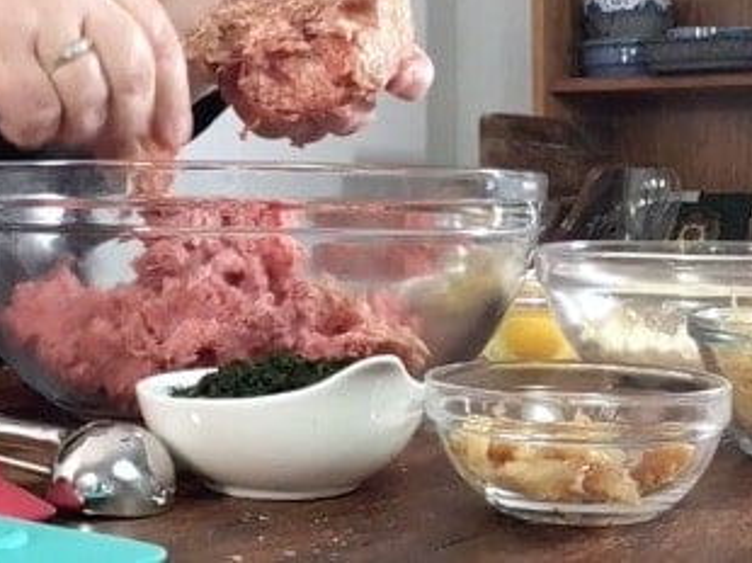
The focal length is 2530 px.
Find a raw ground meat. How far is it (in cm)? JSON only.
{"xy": [202, 309], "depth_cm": 109.5}
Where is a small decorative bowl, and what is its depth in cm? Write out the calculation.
Position in the image: (578, 435)
Edge pixels: (437, 430), (716, 442)
Size in the image = √((716 − 437)² + (442 − 430)²) = 279 px
True size ≈ 10.5 cm
Distance = focal length × true size ÷ size in the image = 2530 × 10.5 ÷ 279 = 95.2 cm
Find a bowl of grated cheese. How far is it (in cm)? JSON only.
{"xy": [694, 280], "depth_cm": 121.1}
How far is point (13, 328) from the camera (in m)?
1.148
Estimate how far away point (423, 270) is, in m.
1.133
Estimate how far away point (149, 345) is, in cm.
109.5
